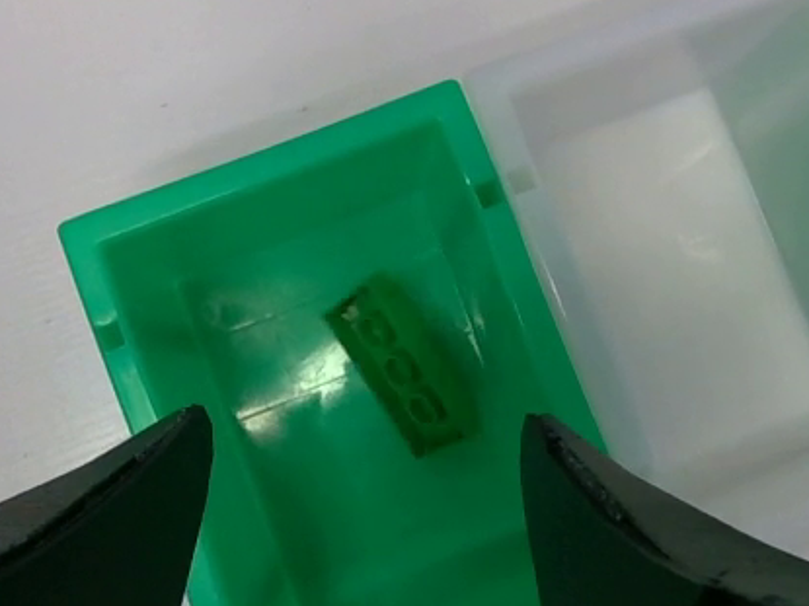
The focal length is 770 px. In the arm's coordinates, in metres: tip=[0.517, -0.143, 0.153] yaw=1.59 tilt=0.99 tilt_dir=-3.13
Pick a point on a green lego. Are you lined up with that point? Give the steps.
Green lego: at (406, 373)
Spot straight below the gripper: (375, 423)
Offset right in the image ≈ 0.011 m
Offset up in the image ≈ 0.018 m
Image right, in the arm's axes = (cos(yaw), sin(yaw)) = (cos(1.59), sin(1.59)) = (-0.019, 1.000)
Image up, in the arm's axes = (-sin(yaw), cos(yaw)) = (-1.000, -0.019)
Move = offset right × image right + offset up × image up = 0.011 × (-0.019, 1.000) + 0.018 × (-1.000, -0.019) = (-0.018, 0.011) m
New position = tip + move = (0.517, -0.143) + (-0.018, 0.011) = (0.499, -0.132) m
Length of the move = √((-0.018)² + 0.011²) = 0.021 m
Lined up (within 0.02 m)? 0.021 ≥ 0.02, so no
